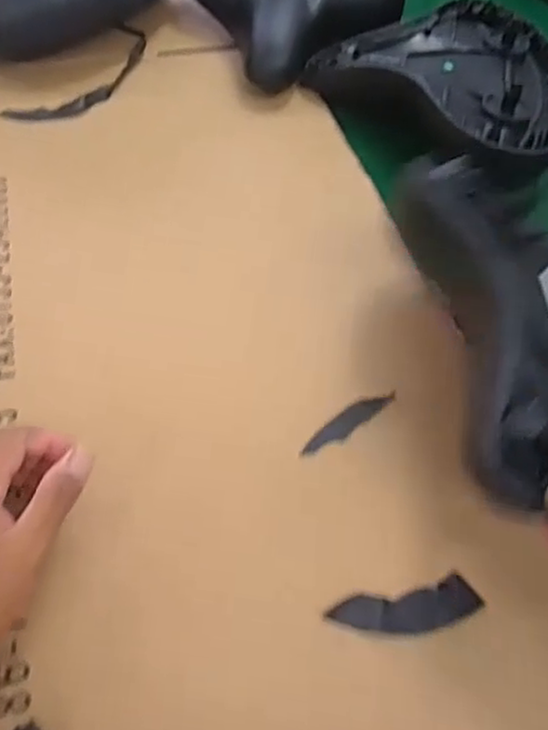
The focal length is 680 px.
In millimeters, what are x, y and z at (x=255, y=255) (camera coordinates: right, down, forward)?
(-15, -86, 521)

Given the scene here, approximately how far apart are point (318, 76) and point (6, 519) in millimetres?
516

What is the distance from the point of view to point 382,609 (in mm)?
391

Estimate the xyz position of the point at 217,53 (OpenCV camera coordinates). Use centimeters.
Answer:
(-6.1, -33.8, 69.5)

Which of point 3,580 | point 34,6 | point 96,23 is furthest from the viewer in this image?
point 96,23

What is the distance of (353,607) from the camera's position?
0.389 metres

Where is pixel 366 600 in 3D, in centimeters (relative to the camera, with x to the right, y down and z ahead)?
(4.8, 12.4, 39.1)

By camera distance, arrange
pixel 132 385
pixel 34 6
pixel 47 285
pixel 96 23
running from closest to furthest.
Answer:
1. pixel 132 385
2. pixel 47 285
3. pixel 34 6
4. pixel 96 23

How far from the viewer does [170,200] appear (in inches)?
21.59

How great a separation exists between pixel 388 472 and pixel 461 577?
67 mm

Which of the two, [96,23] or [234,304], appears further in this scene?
[96,23]

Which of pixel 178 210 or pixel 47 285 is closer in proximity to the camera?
pixel 47 285

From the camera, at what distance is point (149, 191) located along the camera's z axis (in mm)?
553

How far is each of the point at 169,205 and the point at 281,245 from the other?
3.98 inches

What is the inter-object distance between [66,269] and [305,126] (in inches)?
10.83

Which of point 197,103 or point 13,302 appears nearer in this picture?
point 13,302

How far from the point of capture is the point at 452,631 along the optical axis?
0.397 metres

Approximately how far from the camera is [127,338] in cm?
46.1

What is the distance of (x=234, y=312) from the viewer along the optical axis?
489 millimetres

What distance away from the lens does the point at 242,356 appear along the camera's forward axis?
18.34 inches

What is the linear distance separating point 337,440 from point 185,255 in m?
0.184

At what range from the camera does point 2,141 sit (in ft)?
1.902

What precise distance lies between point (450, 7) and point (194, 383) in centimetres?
50.3
